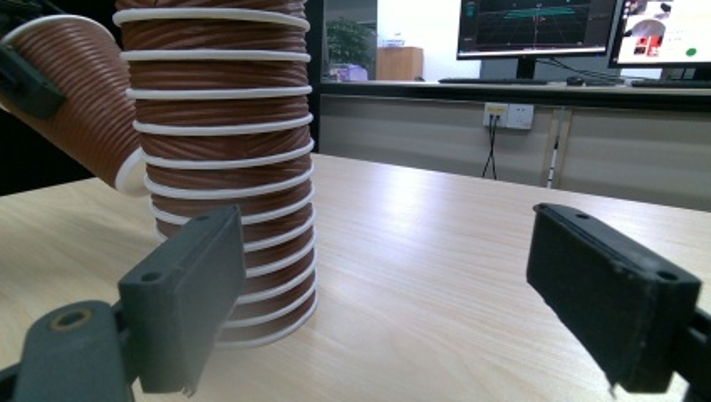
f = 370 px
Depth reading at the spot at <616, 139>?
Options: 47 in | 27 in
47 in
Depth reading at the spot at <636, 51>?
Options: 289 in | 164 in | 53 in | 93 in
53 in
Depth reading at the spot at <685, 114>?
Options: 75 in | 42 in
42 in
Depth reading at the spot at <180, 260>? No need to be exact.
3 in.
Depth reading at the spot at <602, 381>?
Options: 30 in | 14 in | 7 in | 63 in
7 in
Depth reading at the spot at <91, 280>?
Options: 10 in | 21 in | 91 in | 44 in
10 in
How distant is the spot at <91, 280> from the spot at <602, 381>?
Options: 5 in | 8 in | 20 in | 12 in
12 in
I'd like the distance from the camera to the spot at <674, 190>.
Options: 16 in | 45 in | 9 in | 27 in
45 in
